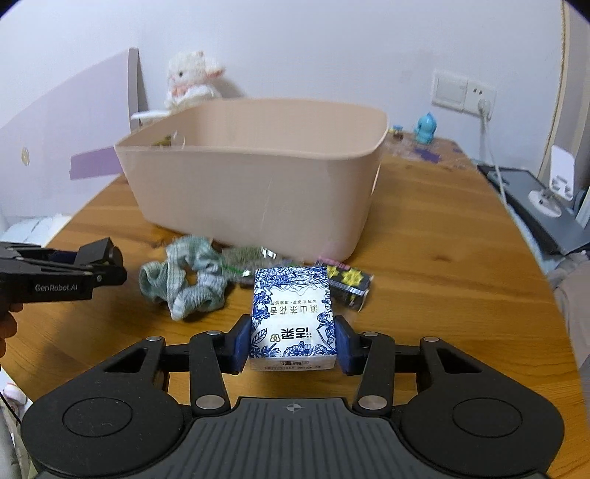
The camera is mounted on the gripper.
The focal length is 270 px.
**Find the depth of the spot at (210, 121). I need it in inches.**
The spot at (210, 121) sits about 15.3 in away.

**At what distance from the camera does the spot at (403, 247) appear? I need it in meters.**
The spot at (403, 247) sits about 0.286 m away.

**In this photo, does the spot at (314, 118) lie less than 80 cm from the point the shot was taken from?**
Yes

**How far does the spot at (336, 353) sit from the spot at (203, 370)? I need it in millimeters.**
I'd say 70 mm.

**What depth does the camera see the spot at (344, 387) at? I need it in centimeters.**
It's 18.1 cm away.

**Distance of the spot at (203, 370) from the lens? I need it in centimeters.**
Around 7.1 cm.

